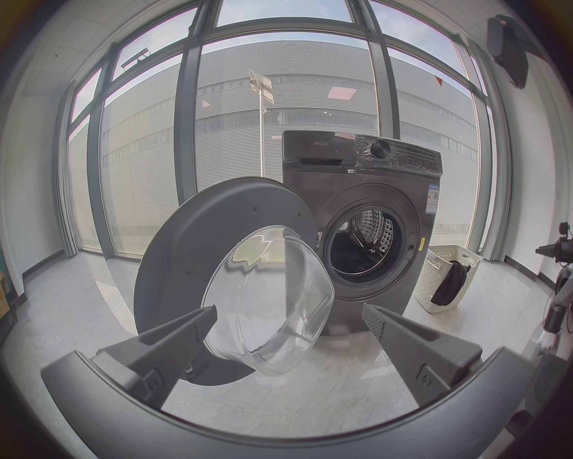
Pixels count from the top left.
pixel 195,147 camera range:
99.1 cm
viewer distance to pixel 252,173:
104.9 cm
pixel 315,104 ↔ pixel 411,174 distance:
83.3 cm
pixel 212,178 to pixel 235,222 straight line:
104.6 cm
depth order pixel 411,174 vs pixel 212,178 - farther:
Pixel 212,178
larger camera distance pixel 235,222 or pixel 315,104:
Pixel 315,104
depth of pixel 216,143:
98.7 cm
